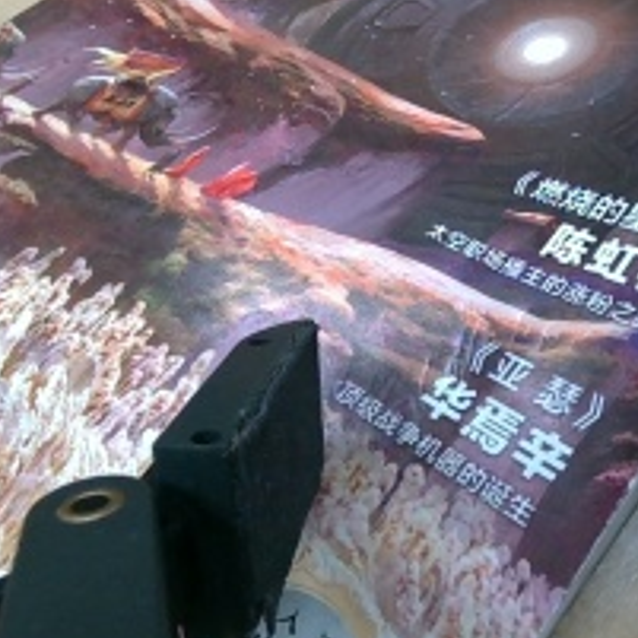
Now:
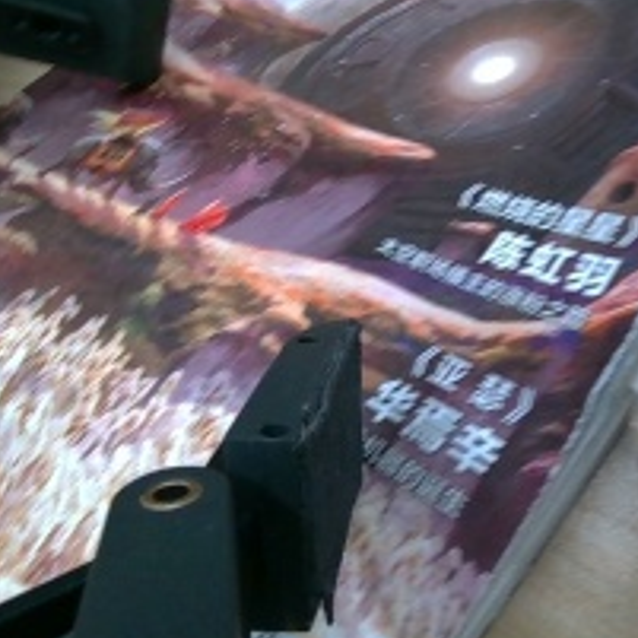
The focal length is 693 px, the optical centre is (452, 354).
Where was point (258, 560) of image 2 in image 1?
on the gripper
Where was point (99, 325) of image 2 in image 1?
moved
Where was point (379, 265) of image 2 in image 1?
moved
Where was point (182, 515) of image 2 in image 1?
on the gripper
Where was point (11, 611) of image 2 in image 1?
on the gripper
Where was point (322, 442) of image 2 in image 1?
on the gripper
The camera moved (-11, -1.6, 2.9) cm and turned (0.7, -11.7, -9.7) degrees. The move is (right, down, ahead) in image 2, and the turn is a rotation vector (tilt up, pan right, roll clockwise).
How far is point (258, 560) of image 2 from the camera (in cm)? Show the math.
Match in image 1: it moves with the camera, so can't triangulate
Depth by eye ~ 7.3 cm
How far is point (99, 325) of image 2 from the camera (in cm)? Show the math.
Match in image 1: it moved, so can't triangulate
Depth by eye ~ 13.7 cm
